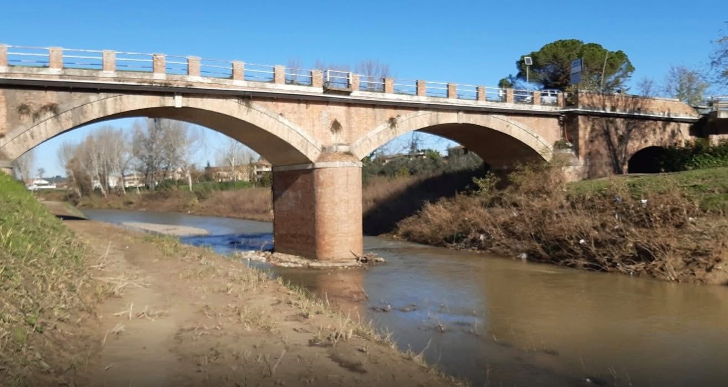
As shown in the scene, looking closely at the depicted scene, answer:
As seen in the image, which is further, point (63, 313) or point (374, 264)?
point (374, 264)

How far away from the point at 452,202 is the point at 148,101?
50.5ft

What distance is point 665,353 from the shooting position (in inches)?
363

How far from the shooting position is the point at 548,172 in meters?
23.7

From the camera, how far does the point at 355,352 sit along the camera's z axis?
677cm

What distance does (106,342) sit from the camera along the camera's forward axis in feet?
20.8

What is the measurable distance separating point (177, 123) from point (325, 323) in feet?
190

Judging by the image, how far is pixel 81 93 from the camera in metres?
15.9

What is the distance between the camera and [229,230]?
112 ft

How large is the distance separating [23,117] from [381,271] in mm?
10843

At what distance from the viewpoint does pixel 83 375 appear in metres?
5.14

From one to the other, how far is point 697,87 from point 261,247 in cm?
2528

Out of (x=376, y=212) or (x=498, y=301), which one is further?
(x=376, y=212)

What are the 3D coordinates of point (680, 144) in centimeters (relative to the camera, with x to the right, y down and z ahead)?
(1504, -233, 2789)

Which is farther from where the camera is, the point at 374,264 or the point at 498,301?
the point at 374,264

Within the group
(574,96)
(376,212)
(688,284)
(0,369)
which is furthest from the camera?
(376,212)

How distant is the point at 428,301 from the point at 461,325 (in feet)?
7.71

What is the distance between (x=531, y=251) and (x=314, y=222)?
304 inches

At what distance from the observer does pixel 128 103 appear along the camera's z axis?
54.4ft

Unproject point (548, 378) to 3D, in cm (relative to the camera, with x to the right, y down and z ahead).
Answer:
(246, 248, 783)

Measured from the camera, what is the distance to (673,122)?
92.2 ft

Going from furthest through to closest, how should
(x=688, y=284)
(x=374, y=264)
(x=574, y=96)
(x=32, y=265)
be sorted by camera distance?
1. (x=574, y=96)
2. (x=374, y=264)
3. (x=688, y=284)
4. (x=32, y=265)

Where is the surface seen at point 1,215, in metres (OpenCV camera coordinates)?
(-5.77, 0.35, 9.33)
